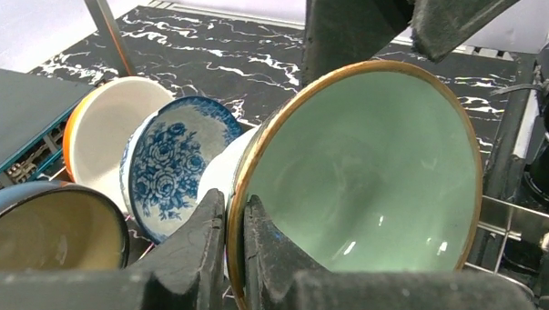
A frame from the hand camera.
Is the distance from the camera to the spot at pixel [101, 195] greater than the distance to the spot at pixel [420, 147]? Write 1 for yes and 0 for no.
1
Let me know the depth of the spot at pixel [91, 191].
Approx. 28.4 cm.
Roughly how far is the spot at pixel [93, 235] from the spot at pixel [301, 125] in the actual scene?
Approx. 23.2 cm.
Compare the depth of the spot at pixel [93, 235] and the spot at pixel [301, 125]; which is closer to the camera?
The spot at pixel [301, 125].
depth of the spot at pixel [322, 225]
Approx. 19.8 cm.
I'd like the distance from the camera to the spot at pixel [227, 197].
Approx. 12.8 cm.
